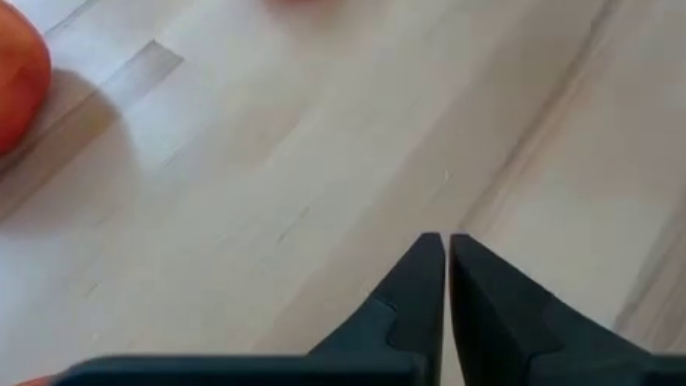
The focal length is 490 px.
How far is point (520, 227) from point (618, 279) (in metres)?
0.034

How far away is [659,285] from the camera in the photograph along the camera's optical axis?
0.469 ft

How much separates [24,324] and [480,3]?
20.7cm

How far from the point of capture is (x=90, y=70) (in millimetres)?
222

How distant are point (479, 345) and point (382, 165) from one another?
0.351 feet

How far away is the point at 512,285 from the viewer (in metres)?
0.076

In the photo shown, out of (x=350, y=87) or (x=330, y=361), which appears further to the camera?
(x=350, y=87)

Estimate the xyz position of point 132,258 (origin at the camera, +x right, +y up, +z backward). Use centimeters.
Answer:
(-7.2, -2.2, -18.0)

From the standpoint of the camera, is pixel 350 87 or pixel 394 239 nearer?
pixel 394 239

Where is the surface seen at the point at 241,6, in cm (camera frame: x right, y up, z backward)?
(-4.5, 8.4, -22.3)

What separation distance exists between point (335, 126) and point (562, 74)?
0.090 m

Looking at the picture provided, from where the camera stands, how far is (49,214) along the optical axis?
0.636 feet

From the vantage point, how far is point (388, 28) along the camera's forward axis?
20.4cm

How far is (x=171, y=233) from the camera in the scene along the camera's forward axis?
0.181m

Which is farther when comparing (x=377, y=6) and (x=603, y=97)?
(x=377, y=6)

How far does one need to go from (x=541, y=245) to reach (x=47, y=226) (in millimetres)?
175

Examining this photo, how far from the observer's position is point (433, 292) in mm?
75

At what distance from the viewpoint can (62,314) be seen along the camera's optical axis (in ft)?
0.577

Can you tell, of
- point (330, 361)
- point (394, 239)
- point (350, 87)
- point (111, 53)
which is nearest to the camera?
point (330, 361)

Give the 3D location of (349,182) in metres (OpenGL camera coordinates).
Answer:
(0.003, 0.004, -0.177)

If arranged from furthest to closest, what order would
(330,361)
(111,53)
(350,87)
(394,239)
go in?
(111,53) > (350,87) > (394,239) > (330,361)

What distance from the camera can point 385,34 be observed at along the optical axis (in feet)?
0.666

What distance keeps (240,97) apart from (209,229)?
0.056 m
